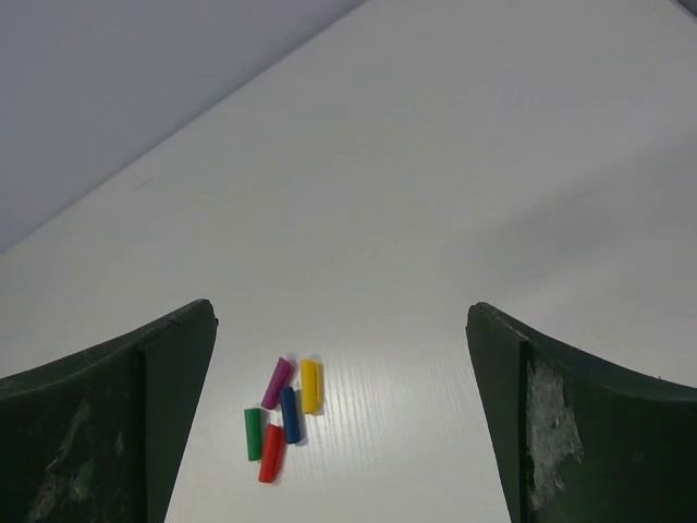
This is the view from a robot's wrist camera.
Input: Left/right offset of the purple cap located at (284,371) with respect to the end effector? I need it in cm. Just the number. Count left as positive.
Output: 5.6
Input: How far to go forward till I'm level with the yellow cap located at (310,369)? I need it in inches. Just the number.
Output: 2.6
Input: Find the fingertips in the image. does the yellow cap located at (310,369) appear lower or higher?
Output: lower
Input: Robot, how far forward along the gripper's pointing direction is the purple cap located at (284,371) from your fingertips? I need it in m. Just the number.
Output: 0.070
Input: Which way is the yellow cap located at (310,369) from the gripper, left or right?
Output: left
